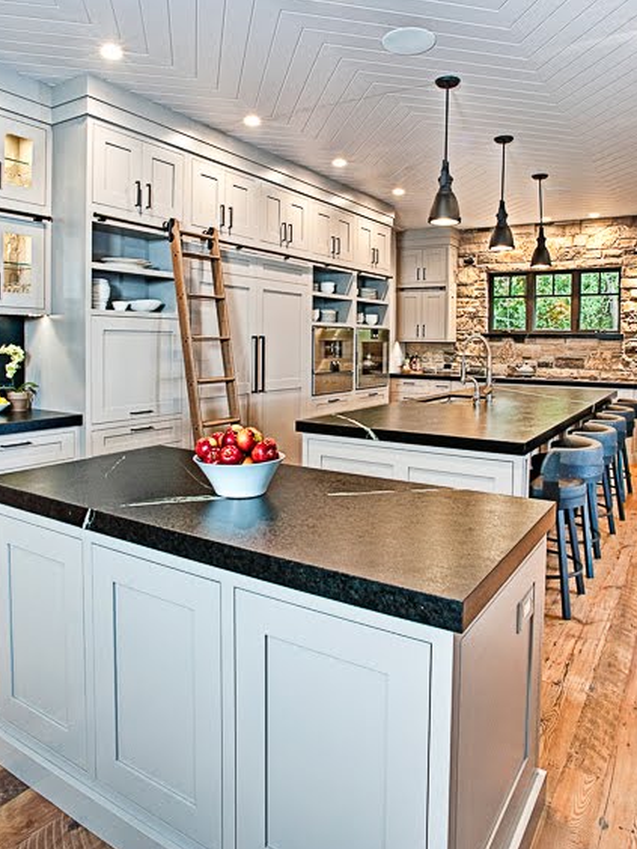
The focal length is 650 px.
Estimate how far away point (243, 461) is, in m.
1.840
